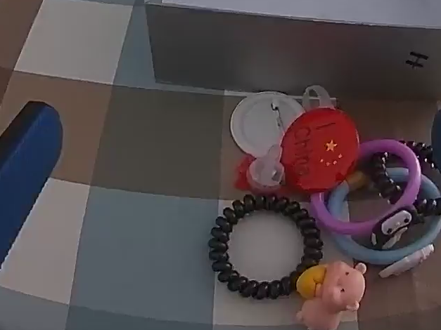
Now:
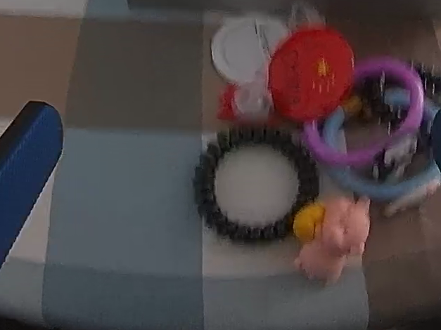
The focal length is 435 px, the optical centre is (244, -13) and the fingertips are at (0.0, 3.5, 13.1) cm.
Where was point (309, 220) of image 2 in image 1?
[311, 280]
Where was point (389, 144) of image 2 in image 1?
[387, 216]
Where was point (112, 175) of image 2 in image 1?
[134, 232]
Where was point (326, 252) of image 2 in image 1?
[325, 308]
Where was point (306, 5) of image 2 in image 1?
[318, 88]
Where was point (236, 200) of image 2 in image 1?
[247, 259]
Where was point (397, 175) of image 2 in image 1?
[393, 242]
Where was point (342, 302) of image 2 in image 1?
out of view
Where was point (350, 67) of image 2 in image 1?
[356, 145]
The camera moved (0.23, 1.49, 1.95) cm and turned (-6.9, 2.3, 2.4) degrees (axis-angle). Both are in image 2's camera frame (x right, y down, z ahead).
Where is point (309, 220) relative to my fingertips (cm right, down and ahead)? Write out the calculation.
In image 1: (311, 280)
Lens distortion: too large to triangulate
Depth by eye ≈ 14.6 cm
Right of the camera ≈ 2.5 cm
Down from the camera ≈ 8.8 cm
Offset = (right, down, depth) - fingertips = (2.5, 8.8, 14.6) - (0.0, 3.5, 13.1) = (2.5, 5.3, 1.5) cm
If I closed now, would that point be between the fingertips? no
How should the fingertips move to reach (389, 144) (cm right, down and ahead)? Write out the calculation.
In image 1: (387, 216)
Lens distortion: too large to triangulate
Depth by eye ≈ 15.4 cm
Right of the camera ≈ 5.6 cm
Down from the camera ≈ 6.1 cm
Offset = (right, down, depth) - fingertips = (5.6, 6.1, 15.4) - (0.0, 3.5, 13.1) = (5.6, 2.6, 2.3) cm
If I closed now, would that point be between the fingertips? no
